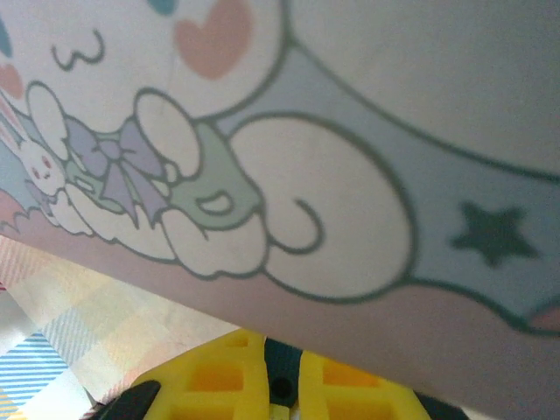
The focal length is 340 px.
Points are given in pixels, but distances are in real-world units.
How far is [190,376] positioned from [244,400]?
14mm

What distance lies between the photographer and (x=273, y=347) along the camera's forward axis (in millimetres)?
76

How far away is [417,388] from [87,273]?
0.308 meters

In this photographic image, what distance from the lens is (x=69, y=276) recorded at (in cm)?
32.8

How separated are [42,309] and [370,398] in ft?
1.734

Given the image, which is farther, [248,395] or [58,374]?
[58,374]

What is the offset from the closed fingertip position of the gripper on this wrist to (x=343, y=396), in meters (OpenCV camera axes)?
(0.010, -0.004, -0.035)

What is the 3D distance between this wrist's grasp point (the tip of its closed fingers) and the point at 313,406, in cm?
3.8

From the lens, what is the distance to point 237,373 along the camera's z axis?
6.9 centimetres

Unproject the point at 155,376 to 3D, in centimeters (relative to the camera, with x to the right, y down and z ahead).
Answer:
(-2.3, 3.1, 6.4)

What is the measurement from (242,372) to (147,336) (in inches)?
10.17

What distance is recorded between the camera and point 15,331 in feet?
1.881

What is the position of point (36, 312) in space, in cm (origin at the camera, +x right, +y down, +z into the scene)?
(-34.6, 14.7, 49.2)

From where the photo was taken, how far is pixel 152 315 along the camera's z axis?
0.863 feet

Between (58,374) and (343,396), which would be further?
(58,374)

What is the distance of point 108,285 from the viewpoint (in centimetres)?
28.5

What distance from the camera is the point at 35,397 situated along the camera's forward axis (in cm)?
57.2

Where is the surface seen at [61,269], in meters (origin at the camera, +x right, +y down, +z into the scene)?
(-0.208, 0.057, 0.331)

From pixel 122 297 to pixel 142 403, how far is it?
24.8 centimetres

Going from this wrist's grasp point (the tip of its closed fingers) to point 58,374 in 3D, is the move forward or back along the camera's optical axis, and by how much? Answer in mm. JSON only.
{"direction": "forward", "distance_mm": 510}

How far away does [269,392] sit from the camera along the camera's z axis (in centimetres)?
6.4

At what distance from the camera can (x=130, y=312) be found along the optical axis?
0.285 m

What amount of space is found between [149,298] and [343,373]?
0.699ft
